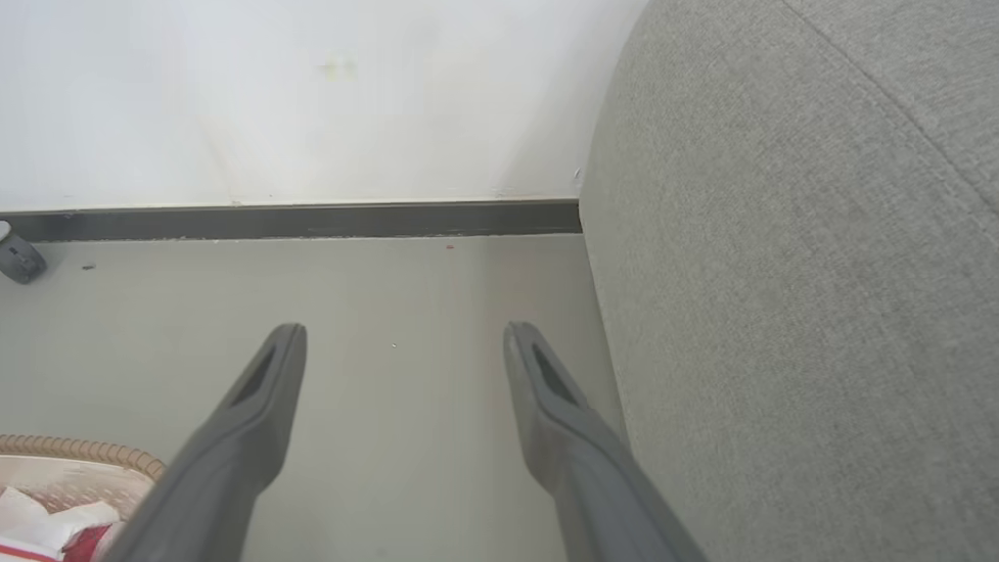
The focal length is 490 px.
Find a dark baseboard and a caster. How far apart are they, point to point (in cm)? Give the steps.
Dark baseboard: pixel (543, 216), depth: about 55.4 cm
Caster: pixel (11, 253), depth: about 56.9 cm
Difference across the image: about 63.1 cm
Depth difference = 56.9 - 55.4 = 1.5 cm
Straight-line distance = sqrt(difference across the image^2 + depth difference^2) = sqrt(63.1^2 + 1.5^2) = 63.1 cm
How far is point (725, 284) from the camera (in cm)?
20.9
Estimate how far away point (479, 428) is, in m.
0.444
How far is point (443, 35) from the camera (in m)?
0.415
